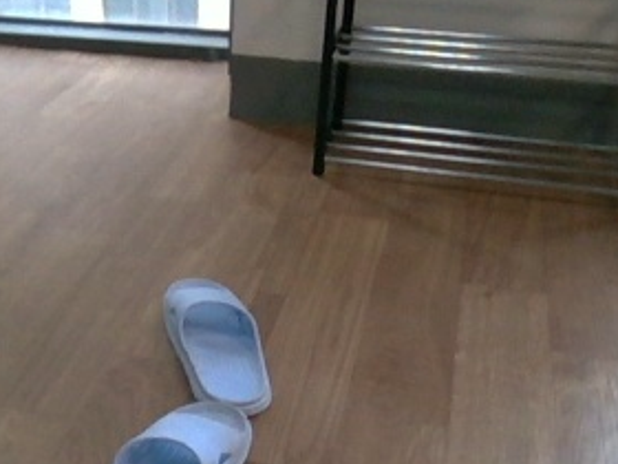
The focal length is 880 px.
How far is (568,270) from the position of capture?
1261mm

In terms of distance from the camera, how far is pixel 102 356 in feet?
3.22

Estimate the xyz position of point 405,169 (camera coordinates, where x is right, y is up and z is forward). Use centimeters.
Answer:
(15.3, 10.0, 151.6)

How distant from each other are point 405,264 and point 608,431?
0.38 m

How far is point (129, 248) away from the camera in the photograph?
121.5 cm

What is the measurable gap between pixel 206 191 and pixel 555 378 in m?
0.63

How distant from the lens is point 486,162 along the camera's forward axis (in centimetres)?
155.0

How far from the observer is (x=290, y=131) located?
65.51 inches

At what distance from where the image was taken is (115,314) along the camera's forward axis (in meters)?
1.06

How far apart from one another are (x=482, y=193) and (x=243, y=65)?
46.1 centimetres

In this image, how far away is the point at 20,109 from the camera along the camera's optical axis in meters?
1.68

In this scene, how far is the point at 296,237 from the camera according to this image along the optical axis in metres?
1.29

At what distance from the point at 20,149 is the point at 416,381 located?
85.9 cm

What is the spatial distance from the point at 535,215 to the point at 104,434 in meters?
0.81

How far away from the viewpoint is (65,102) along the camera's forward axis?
1729mm

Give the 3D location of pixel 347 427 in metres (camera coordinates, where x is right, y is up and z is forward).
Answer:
(0.039, -0.201, 0.907)

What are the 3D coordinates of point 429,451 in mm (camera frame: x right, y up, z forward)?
(119, -220, 886)

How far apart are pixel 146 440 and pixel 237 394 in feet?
0.48
